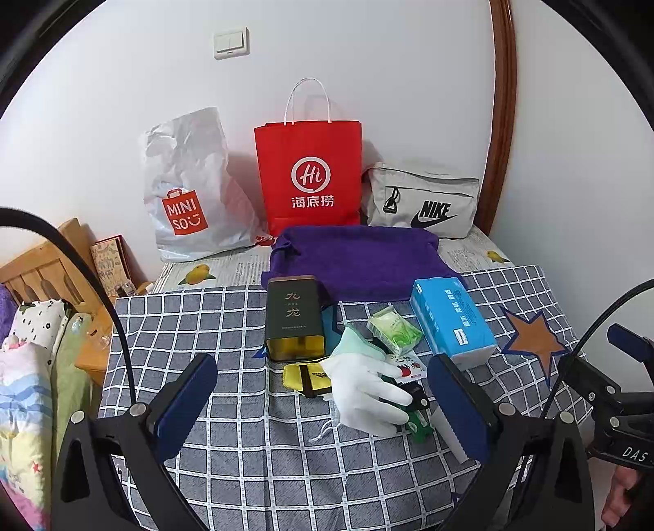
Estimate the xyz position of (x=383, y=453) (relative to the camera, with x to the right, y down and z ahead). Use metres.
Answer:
(0.073, 0.204, 0.245)

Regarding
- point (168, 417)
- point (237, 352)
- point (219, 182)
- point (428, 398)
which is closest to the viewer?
point (168, 417)

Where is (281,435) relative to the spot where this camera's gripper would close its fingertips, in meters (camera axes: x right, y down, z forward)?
(-0.049, 0.145, 0.126)

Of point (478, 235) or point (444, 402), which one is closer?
point (444, 402)

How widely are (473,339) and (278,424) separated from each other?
28.2 centimetres

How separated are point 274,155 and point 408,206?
333 millimetres

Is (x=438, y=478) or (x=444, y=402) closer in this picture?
(x=444, y=402)

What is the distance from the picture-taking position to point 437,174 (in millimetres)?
563

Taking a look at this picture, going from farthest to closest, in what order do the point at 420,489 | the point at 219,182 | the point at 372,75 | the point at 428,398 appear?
the point at 372,75 → the point at 219,182 → the point at 428,398 → the point at 420,489

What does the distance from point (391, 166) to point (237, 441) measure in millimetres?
621

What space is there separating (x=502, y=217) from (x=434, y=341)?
0.658m

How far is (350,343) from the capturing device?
304mm

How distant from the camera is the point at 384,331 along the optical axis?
0.357 m

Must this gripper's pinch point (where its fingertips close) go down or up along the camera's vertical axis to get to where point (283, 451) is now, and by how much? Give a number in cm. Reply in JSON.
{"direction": "down", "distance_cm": 15.8}

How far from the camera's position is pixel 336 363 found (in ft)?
0.930

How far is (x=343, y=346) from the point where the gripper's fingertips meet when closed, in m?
0.178

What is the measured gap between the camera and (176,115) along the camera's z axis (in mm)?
474

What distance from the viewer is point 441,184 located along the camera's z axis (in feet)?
1.834

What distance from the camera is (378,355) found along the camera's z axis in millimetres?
307

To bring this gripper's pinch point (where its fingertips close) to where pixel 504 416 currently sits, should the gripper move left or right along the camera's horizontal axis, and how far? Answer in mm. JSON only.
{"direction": "right", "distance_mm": 59}

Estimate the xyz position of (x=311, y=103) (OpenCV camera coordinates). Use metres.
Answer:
(-0.028, -0.462, 0.521)

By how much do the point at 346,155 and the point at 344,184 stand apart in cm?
6.8

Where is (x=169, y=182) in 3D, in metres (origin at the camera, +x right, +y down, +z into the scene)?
(-0.299, -0.197, 0.394)

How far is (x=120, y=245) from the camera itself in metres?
0.654

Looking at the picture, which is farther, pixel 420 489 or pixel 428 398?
pixel 428 398

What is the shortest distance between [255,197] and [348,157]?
307 mm

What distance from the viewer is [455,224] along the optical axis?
590mm
